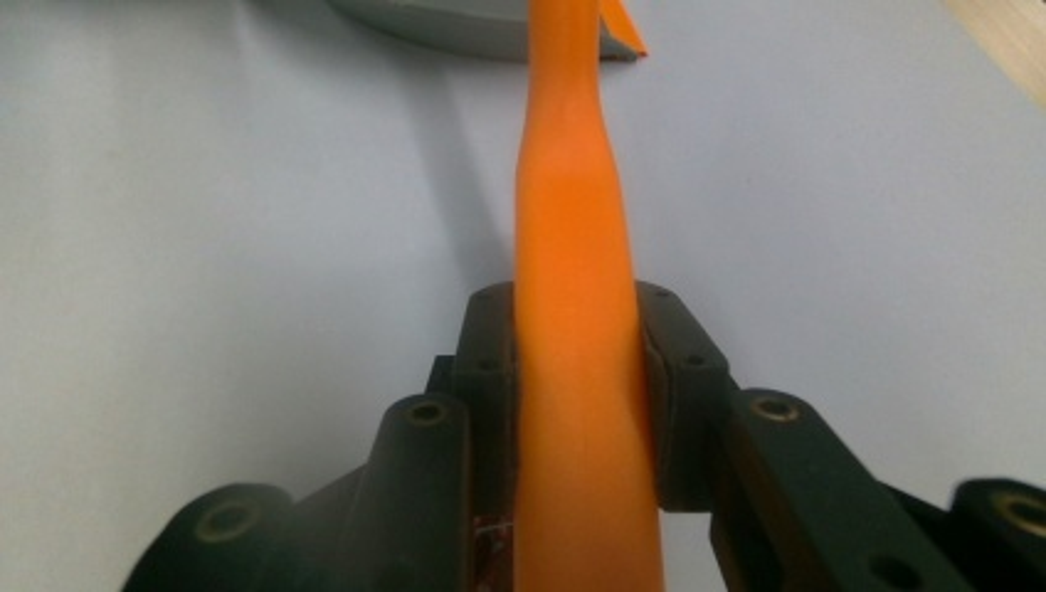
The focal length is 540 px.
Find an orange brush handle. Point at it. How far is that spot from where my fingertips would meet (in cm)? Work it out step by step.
Where the fingertips would meet: at (564, 326), depth ≈ 11.2 cm
Orange brush handle: at (585, 501), depth ≈ 7.4 cm
Forward = object depth − fingertip depth = 7.4 − 11.2 = -3.8 cm
Right of the fingertips ≈ 0.0 cm
Down from the fingertips ≈ 2.2 cm
Distance = √(forward² + right² + down²) = √((-3.8)² + 0.0² + 2.2²) = 4.4 cm
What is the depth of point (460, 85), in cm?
20.8
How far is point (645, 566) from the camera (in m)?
0.07
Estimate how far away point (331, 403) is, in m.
0.15
